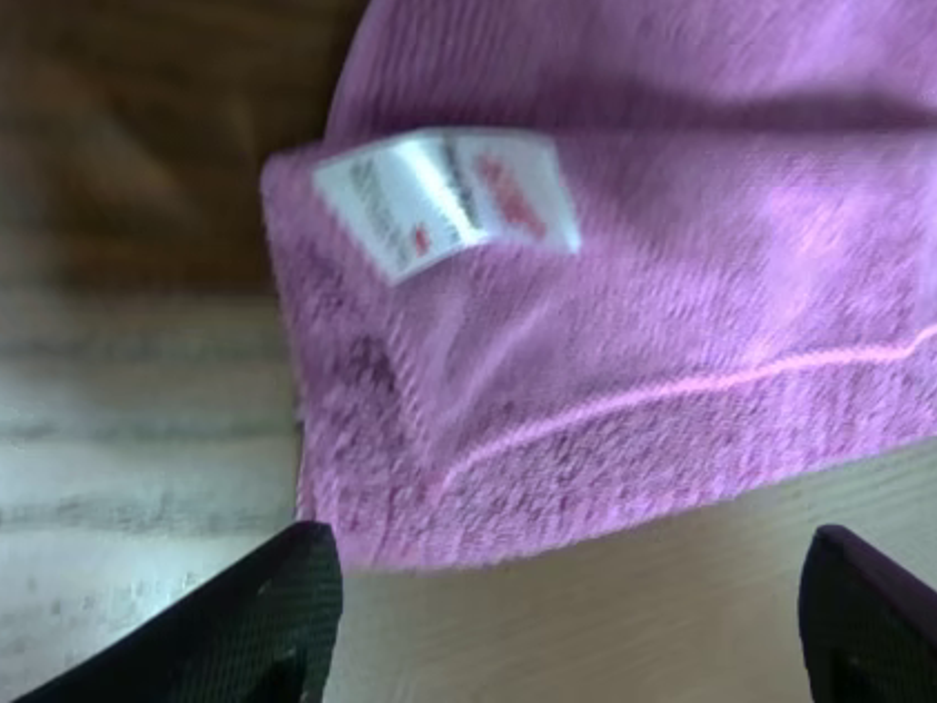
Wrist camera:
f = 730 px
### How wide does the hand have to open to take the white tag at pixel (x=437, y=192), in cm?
2.0

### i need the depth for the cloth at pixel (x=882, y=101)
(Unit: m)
0.176

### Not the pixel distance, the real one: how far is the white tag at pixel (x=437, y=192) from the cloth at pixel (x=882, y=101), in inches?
4.7

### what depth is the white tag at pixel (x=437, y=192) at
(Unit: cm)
11.4

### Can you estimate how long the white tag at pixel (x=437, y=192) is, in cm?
3.7

